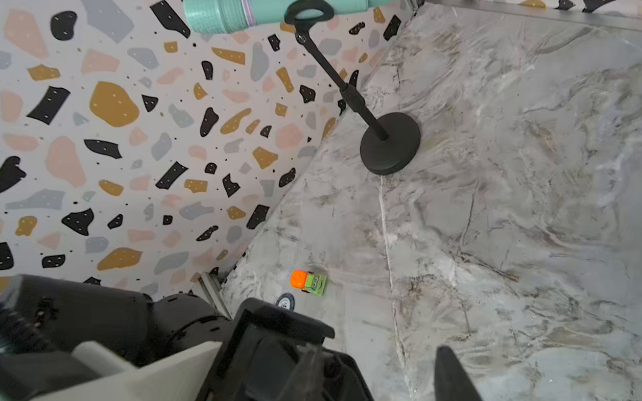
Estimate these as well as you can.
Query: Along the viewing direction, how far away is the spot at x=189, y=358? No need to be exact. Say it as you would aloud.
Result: seventeen centimetres
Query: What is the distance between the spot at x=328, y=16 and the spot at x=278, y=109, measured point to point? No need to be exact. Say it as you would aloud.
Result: thirty-two centimetres
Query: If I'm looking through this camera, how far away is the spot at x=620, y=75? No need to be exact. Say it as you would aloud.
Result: thirty-nine centimetres
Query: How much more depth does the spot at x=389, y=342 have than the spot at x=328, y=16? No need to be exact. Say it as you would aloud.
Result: eight centimetres
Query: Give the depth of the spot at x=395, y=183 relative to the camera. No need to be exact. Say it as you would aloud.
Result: fifty-six centimetres
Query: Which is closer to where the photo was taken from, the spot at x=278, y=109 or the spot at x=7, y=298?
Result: the spot at x=7, y=298
